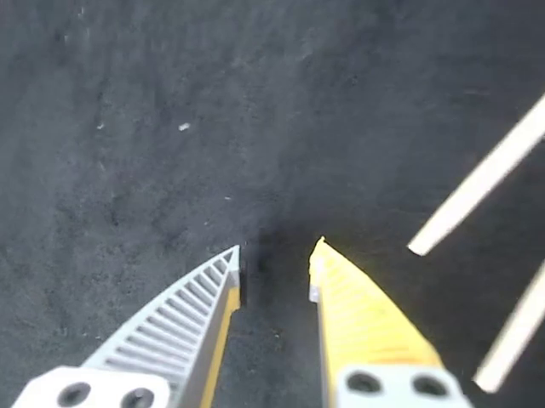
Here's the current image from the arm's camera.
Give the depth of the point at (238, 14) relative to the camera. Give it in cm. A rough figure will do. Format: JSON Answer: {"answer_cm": 12}
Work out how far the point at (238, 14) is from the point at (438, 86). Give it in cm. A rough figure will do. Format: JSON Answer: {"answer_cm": 7}
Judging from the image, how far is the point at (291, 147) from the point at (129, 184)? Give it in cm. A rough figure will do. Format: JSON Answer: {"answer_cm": 6}
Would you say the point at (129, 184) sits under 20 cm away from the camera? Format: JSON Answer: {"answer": true}
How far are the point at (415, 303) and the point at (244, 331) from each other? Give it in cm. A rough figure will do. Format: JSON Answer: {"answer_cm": 6}
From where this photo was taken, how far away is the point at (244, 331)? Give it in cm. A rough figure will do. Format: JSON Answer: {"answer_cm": 14}
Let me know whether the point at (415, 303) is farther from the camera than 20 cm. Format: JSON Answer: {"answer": false}
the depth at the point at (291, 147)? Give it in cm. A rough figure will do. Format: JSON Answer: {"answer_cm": 13}
